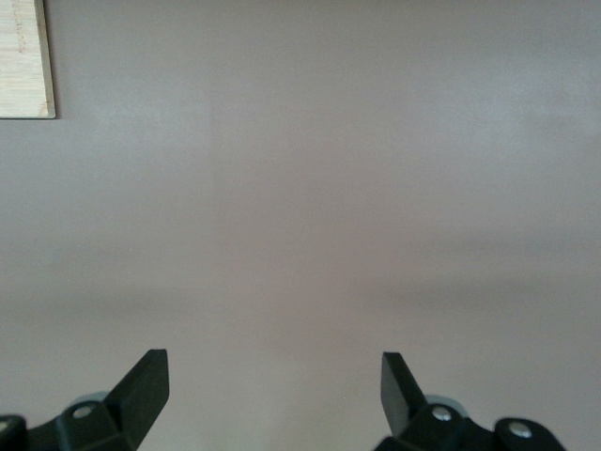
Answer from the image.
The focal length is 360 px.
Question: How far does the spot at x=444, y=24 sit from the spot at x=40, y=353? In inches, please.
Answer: 32.8

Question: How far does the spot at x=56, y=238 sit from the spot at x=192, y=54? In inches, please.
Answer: 14.3

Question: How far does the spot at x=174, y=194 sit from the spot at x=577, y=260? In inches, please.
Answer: 25.3

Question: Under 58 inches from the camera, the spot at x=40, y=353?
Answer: Yes

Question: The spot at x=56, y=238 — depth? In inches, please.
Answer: 22.9

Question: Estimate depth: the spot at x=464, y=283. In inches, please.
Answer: 22.9

